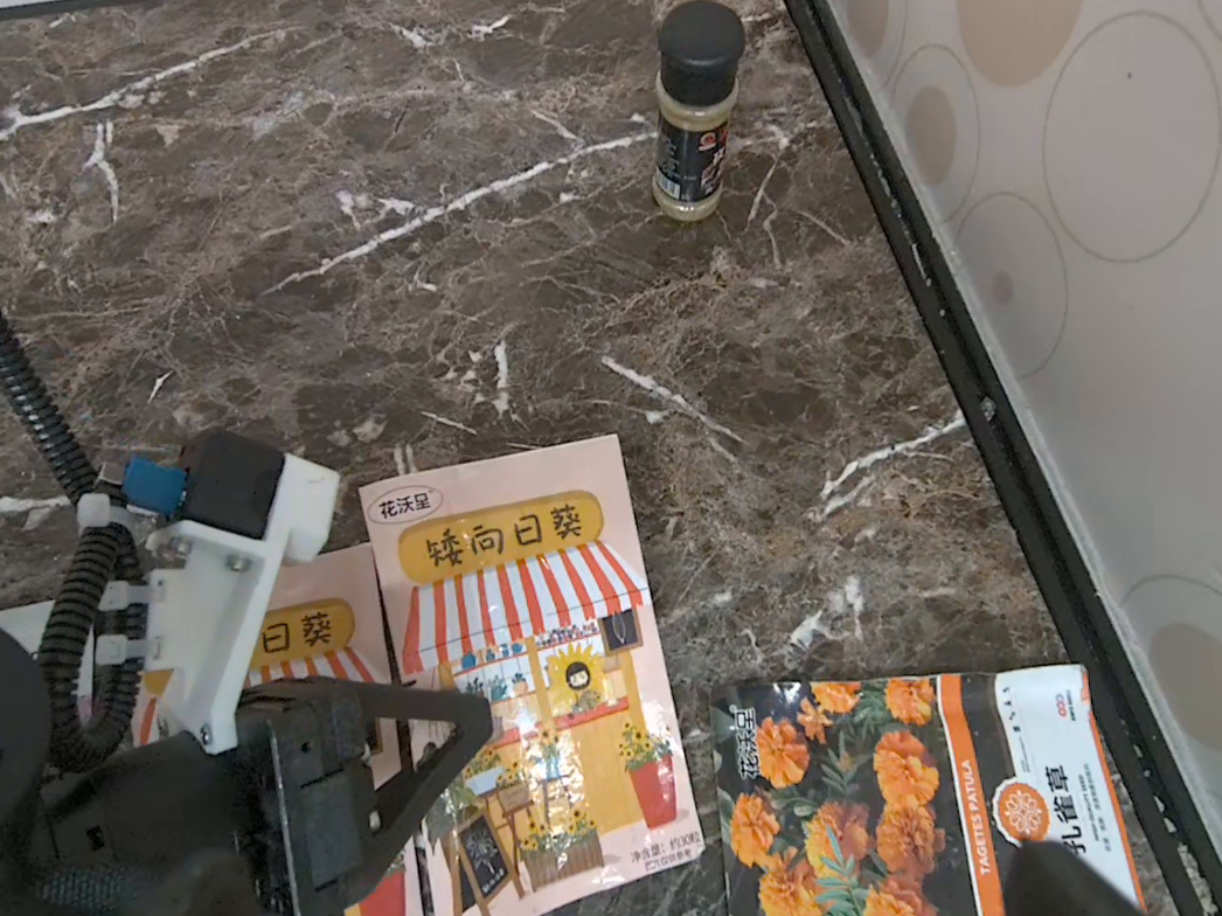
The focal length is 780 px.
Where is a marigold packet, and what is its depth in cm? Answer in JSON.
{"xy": [891, 785], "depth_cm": 34.2}
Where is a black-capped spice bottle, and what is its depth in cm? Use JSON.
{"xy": [705, 35], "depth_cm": 36.2}
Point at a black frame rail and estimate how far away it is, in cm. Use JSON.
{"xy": [1133, 731], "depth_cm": 40.7}
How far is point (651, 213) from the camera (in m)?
0.455
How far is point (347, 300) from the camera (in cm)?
42.3
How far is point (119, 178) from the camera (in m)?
0.446
